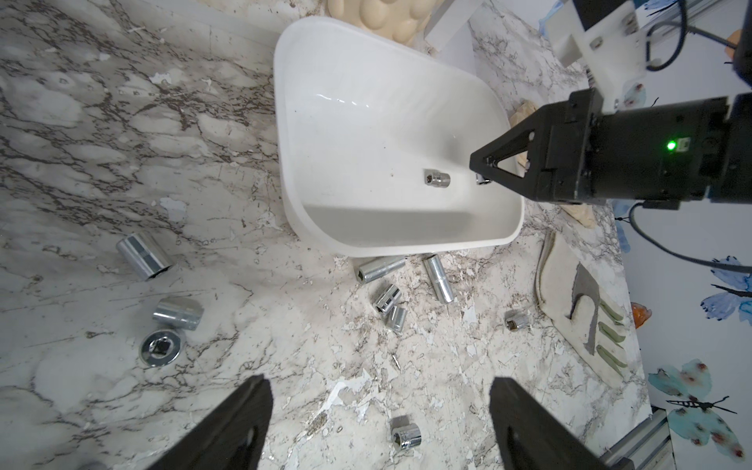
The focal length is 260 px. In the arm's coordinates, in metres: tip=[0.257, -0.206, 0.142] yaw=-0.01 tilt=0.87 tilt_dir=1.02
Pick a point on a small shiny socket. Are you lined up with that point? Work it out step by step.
Small shiny socket: pixel (178, 312)
Spot straight below the gripper: (290, 347)
Offset right in the image: about -0.073 m
Offset up in the image: about 0.025 m
Image right, in the arm's axes = (cos(yaw), sin(yaw)) = (cos(-0.01), sin(-0.01)) = (1.000, -0.010)
Image up, in the arm's axes = (-sin(yaw), cos(yaw)) = (0.010, 1.000)
Move = offset right * image right + offset up * image up = -0.073 * (1.000, -0.010) + 0.025 * (0.010, 1.000) = (-0.073, 0.026) m
Goal = tip + move = (0.257, -0.206) + (-0.073, 0.026) = (0.184, -0.180) m
Length of the move = sqrt((-0.073)^2 + 0.026^2) = 0.077 m
Lined up (within 0.02 m)? 0.077 >= 0.02, so no
